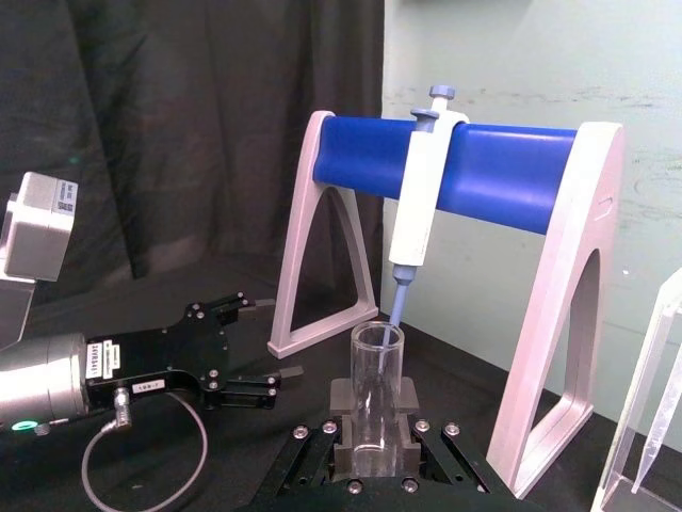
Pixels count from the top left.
Question: Of the two, the surface at column 353, row 223 and the surface at column 568, row 198, which is closest to the camera?
Answer: The surface at column 568, row 198.

Question: Estimate the real-world distance between the surface at column 549, row 48 and the surface at column 301, row 316. Report lengths in millimetres.
Answer: 539 mm.

Question: Would you say the surface at column 301, row 316 lies more than 300 mm from where the camera is? (Y/N)
Answer: Y.

Question: Measured from the camera, is the surface at column 568, row 138 farther than the surface at column 26, row 177? (Y/N)
Answer: Y.

Question: what depth is the surface at column 549, row 48 at
Report lengths in millimetres.
Answer: 618 mm.

Question: how far between the surface at column 568, row 198 and the surface at column 353, row 223
Report lengths in millimetres.
Answer: 291 mm.

Question: How far from the camera would you say the surface at column 44, row 152 is, in millimetres?
Answer: 559 mm.

